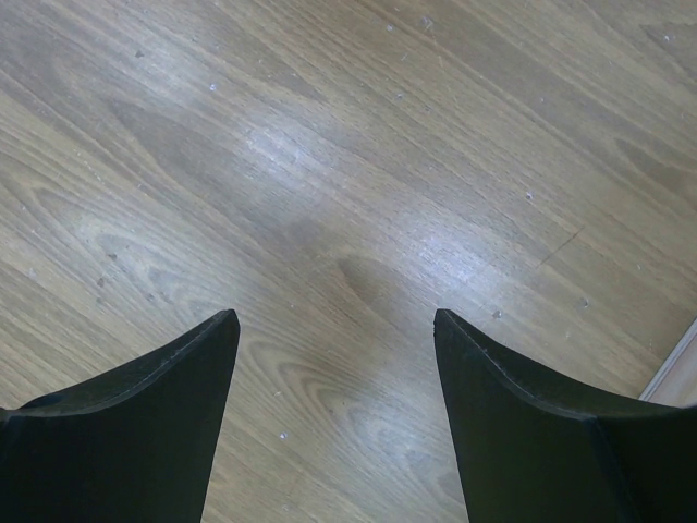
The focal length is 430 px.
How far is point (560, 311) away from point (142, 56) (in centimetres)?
27.5

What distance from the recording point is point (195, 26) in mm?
237

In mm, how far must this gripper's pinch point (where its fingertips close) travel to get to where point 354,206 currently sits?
104

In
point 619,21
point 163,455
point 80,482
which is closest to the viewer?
point 80,482

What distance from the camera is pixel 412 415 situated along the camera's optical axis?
0.242 meters

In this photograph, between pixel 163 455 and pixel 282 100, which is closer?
pixel 163 455

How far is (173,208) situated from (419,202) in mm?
138

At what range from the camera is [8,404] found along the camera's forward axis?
0.247 m

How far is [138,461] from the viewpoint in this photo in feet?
0.266

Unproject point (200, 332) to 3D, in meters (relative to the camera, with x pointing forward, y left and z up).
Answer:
(0.121, 0.043, -0.020)

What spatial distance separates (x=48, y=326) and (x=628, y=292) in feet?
1.087

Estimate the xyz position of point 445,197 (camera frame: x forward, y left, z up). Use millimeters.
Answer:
(237, -52, 37)

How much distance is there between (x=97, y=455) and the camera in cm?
6.8

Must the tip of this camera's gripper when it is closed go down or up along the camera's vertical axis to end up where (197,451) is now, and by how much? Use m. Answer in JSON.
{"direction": "down", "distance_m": 0.029}

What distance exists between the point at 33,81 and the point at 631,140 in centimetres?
33.7

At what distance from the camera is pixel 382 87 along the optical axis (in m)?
0.236

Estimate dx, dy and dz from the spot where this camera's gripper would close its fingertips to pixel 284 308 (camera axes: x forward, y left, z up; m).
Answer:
(0.093, 0.032, -0.006)

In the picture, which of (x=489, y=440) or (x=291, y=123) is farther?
(x=291, y=123)

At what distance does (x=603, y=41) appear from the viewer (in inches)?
9.15

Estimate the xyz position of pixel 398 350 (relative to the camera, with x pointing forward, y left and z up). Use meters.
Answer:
(0.241, -0.026, -0.049)

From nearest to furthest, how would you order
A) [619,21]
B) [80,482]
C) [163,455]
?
[80,482] → [163,455] → [619,21]

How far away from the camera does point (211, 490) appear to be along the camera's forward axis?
0.809 feet

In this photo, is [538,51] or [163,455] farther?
[538,51]

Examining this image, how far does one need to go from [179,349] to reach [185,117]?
0.175 meters

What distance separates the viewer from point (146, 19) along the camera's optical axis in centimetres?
23.7

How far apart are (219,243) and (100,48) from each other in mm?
129

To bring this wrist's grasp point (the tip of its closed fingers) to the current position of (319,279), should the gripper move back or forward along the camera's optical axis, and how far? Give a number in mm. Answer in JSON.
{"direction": "forward", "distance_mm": 91}
